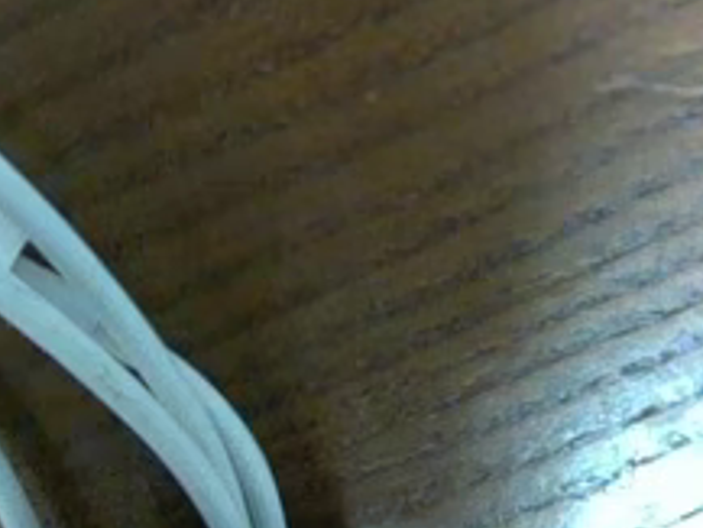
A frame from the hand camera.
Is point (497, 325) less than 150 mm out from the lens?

Yes.

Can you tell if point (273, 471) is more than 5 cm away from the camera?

Yes.

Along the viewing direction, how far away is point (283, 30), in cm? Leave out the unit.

8.2

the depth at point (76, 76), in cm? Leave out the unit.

8.2

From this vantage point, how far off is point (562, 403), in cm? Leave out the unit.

9.2

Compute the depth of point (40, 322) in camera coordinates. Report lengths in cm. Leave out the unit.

8.2

